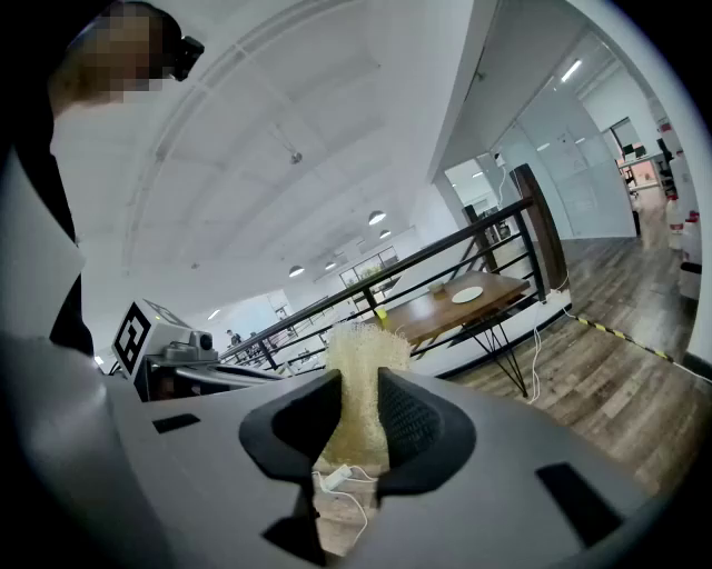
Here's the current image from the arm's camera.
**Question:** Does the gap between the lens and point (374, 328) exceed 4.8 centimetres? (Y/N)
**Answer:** Y.

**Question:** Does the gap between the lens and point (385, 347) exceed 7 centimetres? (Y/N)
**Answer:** Y.

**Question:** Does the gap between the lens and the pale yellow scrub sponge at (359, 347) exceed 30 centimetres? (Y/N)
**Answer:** N.

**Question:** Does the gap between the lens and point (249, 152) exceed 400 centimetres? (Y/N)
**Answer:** N.

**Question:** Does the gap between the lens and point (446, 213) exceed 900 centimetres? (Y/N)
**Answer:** N.

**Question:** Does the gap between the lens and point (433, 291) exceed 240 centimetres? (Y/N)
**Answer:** N.

